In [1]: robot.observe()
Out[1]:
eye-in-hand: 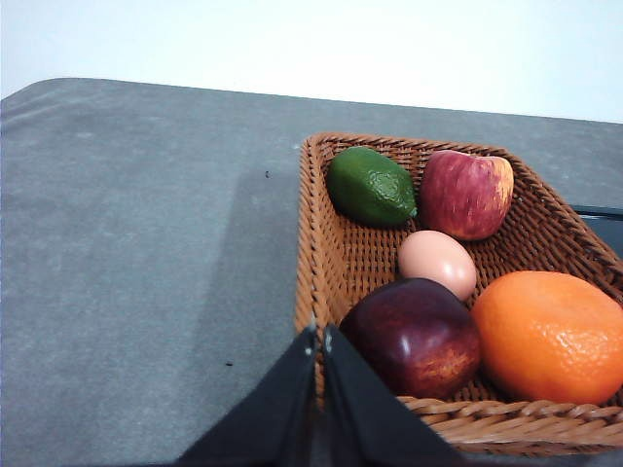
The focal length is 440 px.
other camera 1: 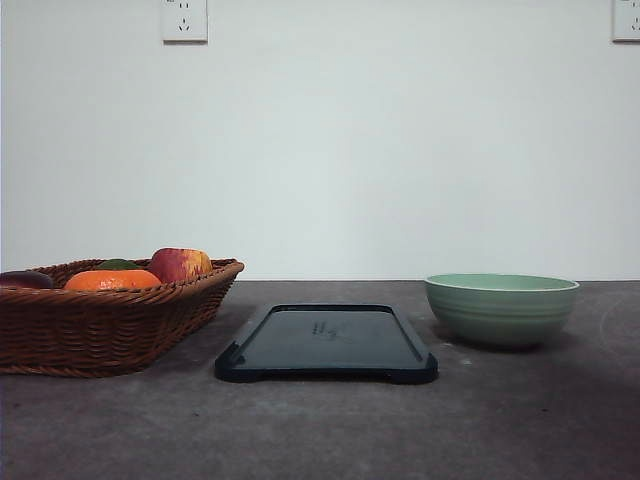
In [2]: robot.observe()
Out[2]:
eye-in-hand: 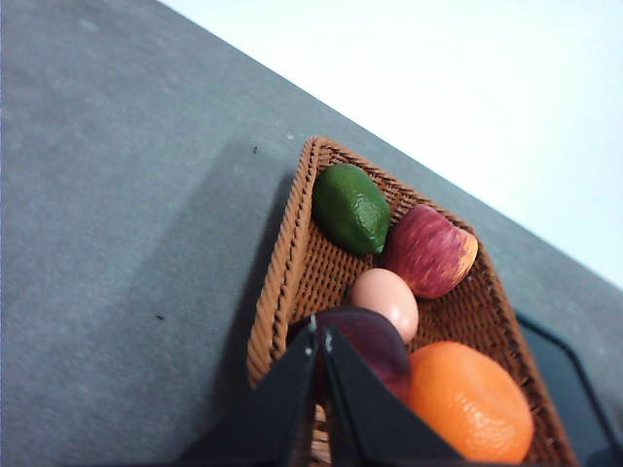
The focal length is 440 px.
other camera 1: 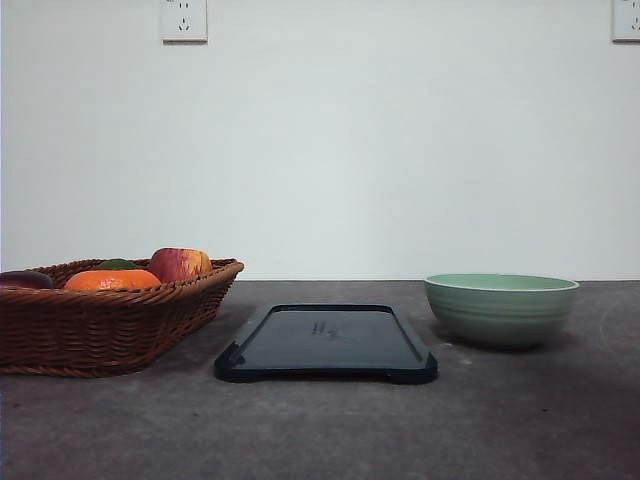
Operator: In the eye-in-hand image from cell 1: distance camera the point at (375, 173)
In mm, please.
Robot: 349
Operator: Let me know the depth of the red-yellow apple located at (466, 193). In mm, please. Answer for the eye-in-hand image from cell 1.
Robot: 331
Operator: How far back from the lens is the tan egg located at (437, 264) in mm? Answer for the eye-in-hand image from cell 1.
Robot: 279
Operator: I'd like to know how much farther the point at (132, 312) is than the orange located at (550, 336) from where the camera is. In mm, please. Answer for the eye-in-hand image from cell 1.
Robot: 76
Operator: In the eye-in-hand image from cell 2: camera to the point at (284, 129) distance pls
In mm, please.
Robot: 537
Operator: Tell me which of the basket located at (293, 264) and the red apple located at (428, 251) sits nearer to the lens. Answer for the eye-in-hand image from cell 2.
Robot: basket
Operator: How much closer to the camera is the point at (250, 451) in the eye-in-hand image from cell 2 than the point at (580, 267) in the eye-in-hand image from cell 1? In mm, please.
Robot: 216
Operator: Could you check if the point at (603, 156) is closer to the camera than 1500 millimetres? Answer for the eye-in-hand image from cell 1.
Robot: yep
